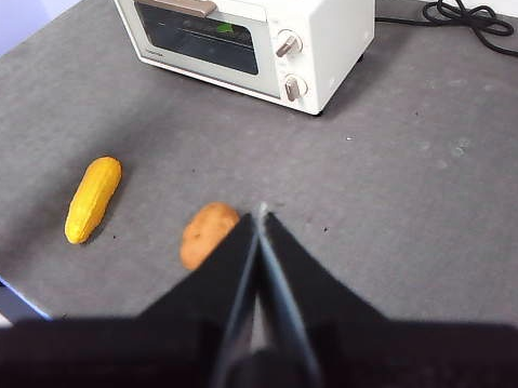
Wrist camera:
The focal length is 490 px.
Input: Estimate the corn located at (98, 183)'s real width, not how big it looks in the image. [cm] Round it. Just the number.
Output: 4
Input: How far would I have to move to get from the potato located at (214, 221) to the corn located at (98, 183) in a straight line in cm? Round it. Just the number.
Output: 19
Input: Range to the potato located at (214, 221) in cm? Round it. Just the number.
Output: 58
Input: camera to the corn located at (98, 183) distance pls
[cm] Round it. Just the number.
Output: 67
